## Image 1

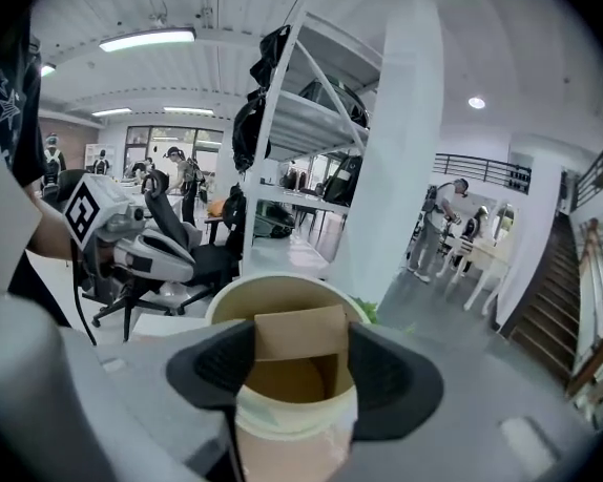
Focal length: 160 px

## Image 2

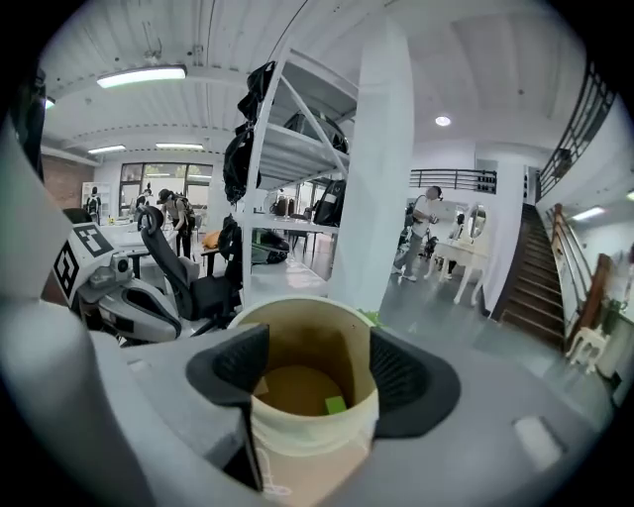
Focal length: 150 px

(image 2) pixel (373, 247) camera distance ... 61.6 cm
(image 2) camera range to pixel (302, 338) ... 23.6 cm
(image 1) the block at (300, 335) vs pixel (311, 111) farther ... pixel (311, 111)
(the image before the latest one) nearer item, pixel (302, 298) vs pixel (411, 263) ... pixel (302, 298)
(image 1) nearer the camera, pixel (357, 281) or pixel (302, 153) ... pixel (357, 281)
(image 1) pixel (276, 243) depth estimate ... 124.9 cm
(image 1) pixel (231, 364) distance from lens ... 6.5 cm
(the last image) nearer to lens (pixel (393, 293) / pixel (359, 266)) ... pixel (359, 266)
